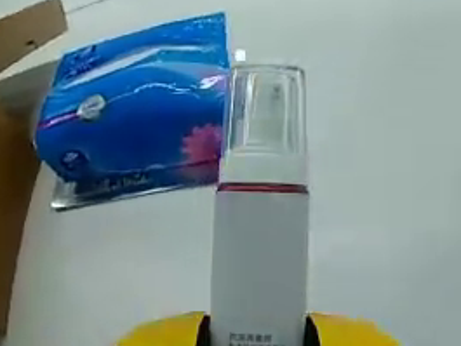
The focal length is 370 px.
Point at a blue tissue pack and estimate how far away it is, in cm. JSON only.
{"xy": [131, 122], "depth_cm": 20.1}
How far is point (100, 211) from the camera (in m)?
0.230
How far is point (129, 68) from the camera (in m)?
0.209
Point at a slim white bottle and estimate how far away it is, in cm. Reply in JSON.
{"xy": [261, 204], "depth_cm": 10.4}
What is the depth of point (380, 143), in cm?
22.5
